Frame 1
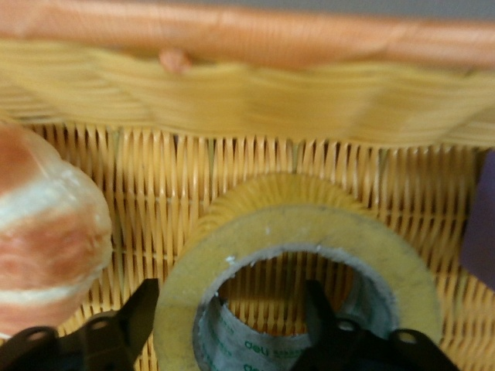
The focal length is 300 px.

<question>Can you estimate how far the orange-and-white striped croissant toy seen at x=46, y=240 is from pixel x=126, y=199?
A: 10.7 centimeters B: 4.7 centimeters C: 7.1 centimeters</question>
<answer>B: 4.7 centimeters</answer>
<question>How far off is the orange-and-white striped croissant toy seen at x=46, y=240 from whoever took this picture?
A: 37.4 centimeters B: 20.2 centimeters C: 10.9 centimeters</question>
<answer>C: 10.9 centimeters</answer>
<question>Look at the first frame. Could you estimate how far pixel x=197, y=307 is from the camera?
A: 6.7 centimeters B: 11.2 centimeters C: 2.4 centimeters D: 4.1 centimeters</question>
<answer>B: 11.2 centimeters</answer>
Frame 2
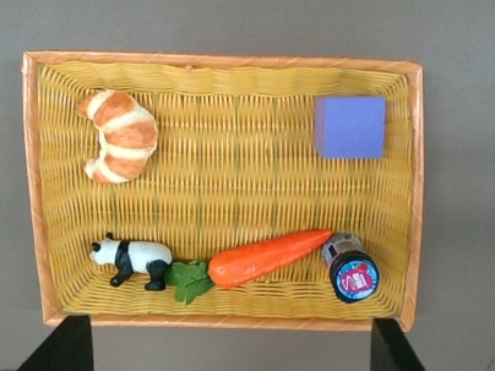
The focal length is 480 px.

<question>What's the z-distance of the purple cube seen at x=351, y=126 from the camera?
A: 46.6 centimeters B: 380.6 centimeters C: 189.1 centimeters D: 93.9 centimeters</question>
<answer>A: 46.6 centimeters</answer>
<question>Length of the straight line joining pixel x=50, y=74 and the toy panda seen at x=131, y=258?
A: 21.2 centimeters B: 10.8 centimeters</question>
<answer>A: 21.2 centimeters</answer>
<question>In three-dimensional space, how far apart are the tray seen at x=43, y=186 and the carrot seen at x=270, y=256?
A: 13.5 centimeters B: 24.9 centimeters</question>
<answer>B: 24.9 centimeters</answer>
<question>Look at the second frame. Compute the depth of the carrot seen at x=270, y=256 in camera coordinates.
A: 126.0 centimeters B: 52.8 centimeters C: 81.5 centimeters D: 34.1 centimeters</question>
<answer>B: 52.8 centimeters</answer>
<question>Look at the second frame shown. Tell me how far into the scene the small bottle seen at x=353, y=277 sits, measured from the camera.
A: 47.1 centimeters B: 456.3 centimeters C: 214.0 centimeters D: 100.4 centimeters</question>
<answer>A: 47.1 centimeters</answer>
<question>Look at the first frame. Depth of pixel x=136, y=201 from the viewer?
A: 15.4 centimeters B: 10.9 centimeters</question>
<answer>A: 15.4 centimeters</answer>
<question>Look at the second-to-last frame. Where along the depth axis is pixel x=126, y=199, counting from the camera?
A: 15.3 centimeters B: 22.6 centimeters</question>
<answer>A: 15.3 centimeters</answer>
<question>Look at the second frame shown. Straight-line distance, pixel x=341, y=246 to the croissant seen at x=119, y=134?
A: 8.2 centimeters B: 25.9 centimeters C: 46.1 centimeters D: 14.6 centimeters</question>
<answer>B: 25.9 centimeters</answer>
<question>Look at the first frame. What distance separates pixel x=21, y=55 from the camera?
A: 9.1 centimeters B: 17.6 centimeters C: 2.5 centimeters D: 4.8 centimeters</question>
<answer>A: 9.1 centimeters</answer>
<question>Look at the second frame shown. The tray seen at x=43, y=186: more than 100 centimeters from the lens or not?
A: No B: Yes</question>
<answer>A: No</answer>
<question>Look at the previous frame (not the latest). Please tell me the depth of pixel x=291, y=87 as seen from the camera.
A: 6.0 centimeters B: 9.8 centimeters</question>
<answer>B: 9.8 centimeters</answer>
